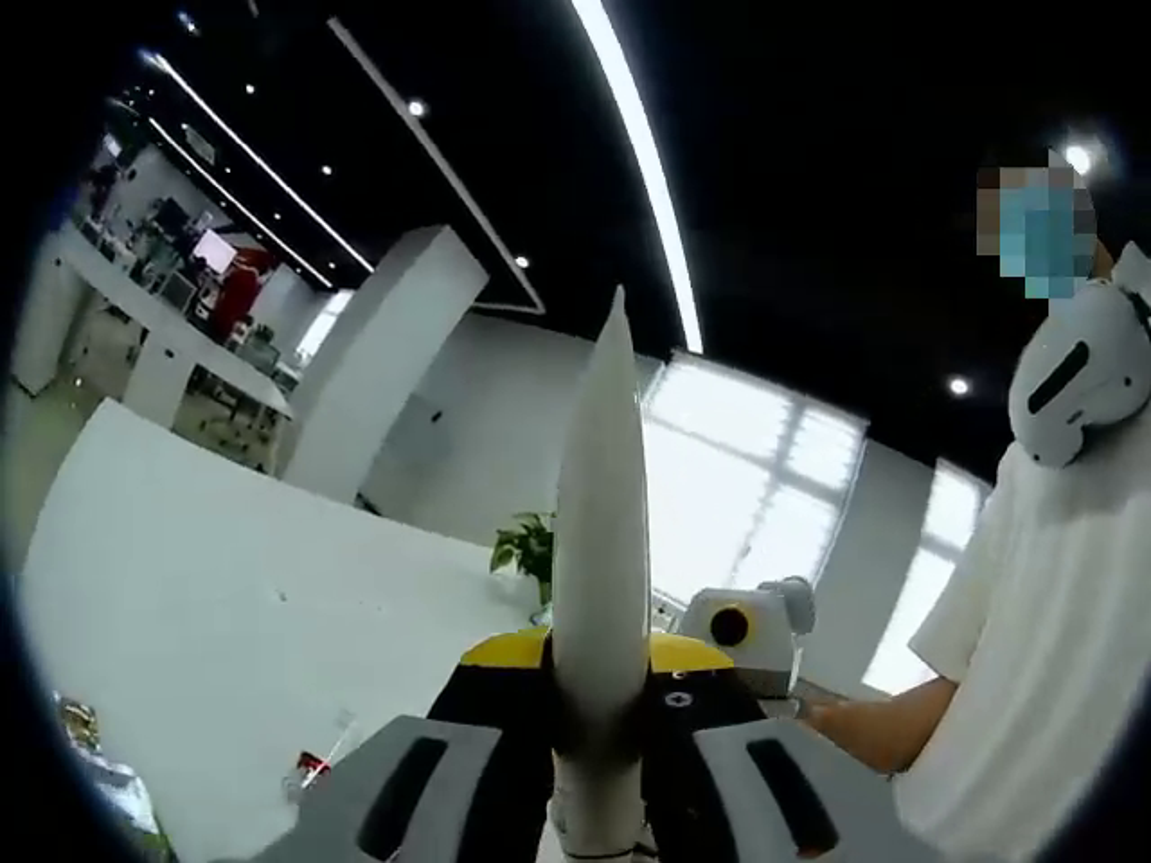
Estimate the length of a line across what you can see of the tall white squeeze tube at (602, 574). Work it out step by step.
Physical size ≈ 2.2 cm
Opposite edges: (554, 574), (648, 574)
Size in pixels = 648 - 554 = 94 px
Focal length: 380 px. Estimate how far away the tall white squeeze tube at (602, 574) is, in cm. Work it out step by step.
Depth = focal length · physical size / size in pixels = 380 · 2.2 / 94 = 8.9 cm
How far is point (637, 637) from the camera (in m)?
0.081
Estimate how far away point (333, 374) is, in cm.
218.5
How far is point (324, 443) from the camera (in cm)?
228.1
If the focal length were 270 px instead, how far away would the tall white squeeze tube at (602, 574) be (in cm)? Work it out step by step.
Depth = focal length · physical size / size in pixels = 270 · 2.2 / 94 = 6.3 cm
